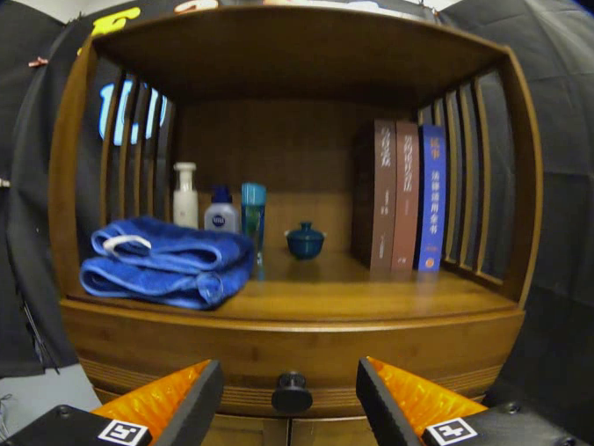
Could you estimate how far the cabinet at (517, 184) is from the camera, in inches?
Around 10.6 in.
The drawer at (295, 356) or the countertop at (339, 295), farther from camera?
That's the countertop.
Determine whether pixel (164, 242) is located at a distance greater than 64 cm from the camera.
No
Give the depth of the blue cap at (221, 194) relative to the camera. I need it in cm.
48.1 cm or so.
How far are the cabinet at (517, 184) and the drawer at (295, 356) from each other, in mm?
approx 333 mm
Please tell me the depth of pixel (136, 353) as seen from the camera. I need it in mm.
I'd estimate 231 mm.
